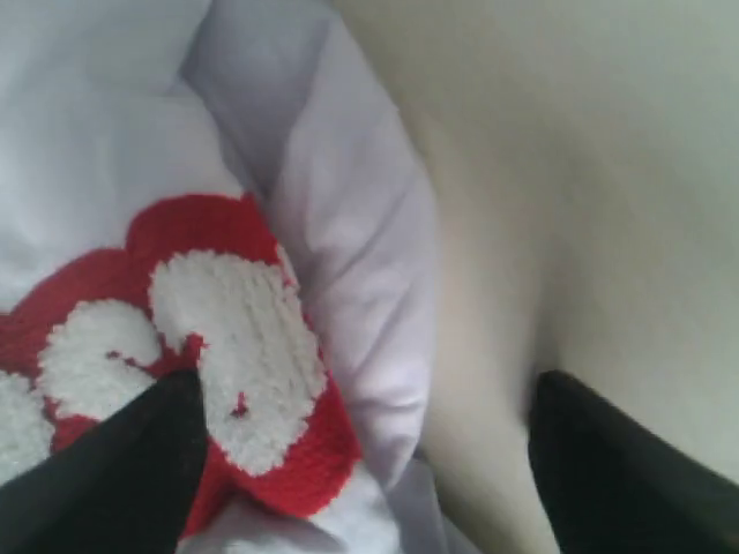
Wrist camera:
The spot at pixel <646, 458> is how far from the camera?
83 millimetres
What distance is there between the spot at pixel <525, 113> and the spot at pixel <646, 458>?
68 millimetres
does the camera sit more than 60 millimetres from the spot at pixel <440, 94>
yes
the depth at the spot at pixel <525, 113>?
117 millimetres
Tell me how far into the scene the spot at pixel <390, 39> sits, measured from the camera.
127 millimetres
Give the 3D distance separating the spot at pixel <467, 244> and the spot at pixel <440, 94>.
34 millimetres
